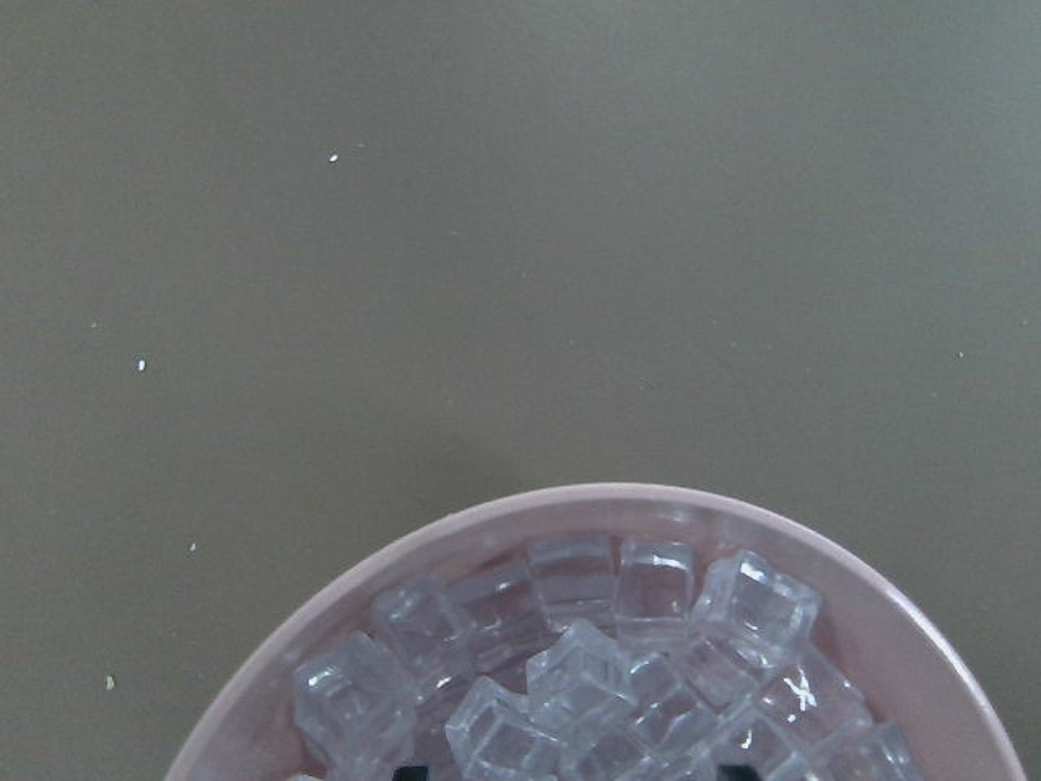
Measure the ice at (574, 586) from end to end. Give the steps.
Physical size ≈ 2.3 cm
Edges: (568, 535), (578, 617)
Size in pixels = √((578 − 568)² + (617 − 535)²) = 83 px
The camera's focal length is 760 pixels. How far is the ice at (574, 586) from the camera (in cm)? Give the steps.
Distance from the camera = focal length × physical size / size in pixels = 760 × 2.3 / 83 = 21.1 cm
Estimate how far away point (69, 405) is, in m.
0.238
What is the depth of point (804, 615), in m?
0.193
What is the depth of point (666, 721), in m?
0.205
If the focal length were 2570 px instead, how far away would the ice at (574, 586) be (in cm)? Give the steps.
Distance from the camera = focal length × physical size / size in pixels = 2570 × 2.3 / 83 = 71.2 cm
